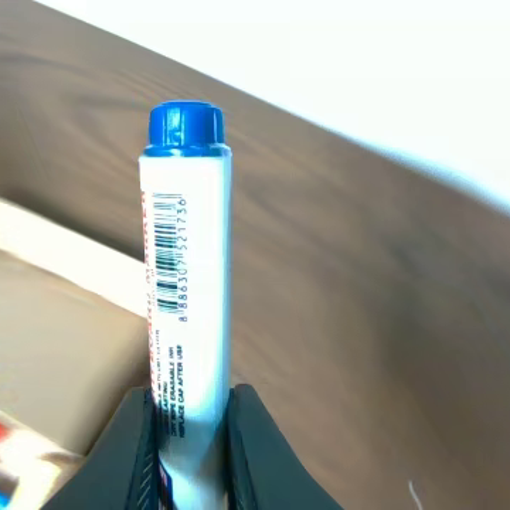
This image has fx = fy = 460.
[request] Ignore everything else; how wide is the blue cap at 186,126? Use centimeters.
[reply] I'd estimate 1.1 centimeters.
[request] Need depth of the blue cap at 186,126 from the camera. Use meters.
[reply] I'd say 0.067 meters.
